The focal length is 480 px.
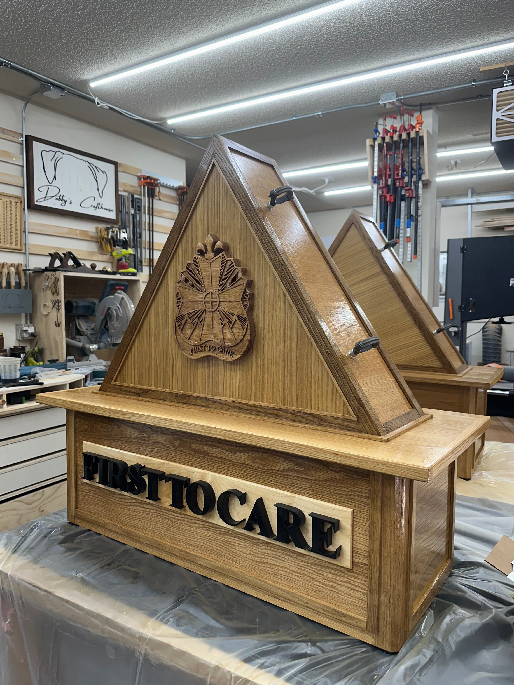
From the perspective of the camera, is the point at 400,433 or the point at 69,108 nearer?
the point at 400,433

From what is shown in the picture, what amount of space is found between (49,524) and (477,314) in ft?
11.9

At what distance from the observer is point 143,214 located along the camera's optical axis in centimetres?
500

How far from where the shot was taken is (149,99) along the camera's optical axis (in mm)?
3927

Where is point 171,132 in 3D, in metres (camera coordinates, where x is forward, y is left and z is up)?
(4.65, 0.83, 2.04)

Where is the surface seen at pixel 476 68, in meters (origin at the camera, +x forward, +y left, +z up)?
(3.44, -1.58, 1.97)

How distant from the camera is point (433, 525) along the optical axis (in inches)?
42.3

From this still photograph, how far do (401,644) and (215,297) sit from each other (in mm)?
833

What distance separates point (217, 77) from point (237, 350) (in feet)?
10.3

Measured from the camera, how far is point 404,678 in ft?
2.75

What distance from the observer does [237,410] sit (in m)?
1.15

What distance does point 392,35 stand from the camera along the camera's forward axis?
2981 millimetres

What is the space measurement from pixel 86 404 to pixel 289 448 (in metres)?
0.65

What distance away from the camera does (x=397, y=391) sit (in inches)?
44.9

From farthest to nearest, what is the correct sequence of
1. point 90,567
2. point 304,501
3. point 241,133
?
point 241,133, point 90,567, point 304,501

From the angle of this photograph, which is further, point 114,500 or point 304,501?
point 114,500

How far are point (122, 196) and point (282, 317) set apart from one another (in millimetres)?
4174

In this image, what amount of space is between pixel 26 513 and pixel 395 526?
2.41 meters

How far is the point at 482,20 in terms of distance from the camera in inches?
112

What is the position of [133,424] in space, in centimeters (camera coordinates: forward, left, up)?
(127, 33, -22)

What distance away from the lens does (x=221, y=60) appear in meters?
3.30

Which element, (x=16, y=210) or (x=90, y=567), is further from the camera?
(x=16, y=210)

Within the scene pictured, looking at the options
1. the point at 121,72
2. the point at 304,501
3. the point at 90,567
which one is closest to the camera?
the point at 304,501
